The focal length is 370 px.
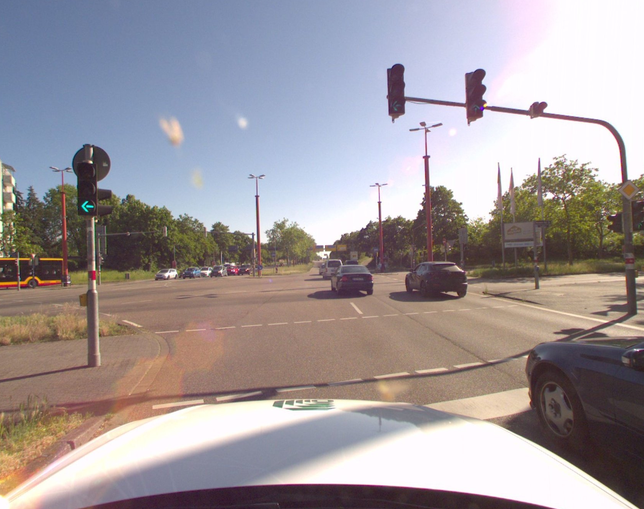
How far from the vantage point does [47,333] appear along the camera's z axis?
8.13 m

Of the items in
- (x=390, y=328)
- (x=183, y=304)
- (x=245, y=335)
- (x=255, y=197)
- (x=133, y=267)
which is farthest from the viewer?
(x=133, y=267)

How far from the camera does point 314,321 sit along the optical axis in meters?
9.97

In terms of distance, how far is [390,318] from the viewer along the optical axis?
34.3 feet

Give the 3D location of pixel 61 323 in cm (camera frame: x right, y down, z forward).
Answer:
(-609, 160, 833)

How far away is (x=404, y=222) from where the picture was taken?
7209 cm

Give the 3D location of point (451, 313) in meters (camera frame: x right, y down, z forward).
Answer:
(3.74, 1.71, 11.09)

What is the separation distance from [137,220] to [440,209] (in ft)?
167

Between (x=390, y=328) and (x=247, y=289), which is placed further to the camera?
(x=247, y=289)

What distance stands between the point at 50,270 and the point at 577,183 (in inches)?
2194

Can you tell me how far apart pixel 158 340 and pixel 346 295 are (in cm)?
1097

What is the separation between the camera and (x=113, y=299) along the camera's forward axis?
1801 centimetres

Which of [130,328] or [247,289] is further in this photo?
[247,289]

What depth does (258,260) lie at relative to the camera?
46975 millimetres

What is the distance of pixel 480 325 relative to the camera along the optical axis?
910 centimetres

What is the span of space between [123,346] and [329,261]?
90.6 feet

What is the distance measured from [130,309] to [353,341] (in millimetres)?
9402

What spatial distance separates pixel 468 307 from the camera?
12595 mm

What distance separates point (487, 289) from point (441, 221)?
44.2 m

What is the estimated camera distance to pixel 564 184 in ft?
114

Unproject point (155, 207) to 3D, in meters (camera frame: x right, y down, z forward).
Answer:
(-29.74, -8.28, 64.82)

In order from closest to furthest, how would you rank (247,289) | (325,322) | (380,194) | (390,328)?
(390,328) < (325,322) < (247,289) < (380,194)

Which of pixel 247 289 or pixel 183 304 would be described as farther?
pixel 247 289
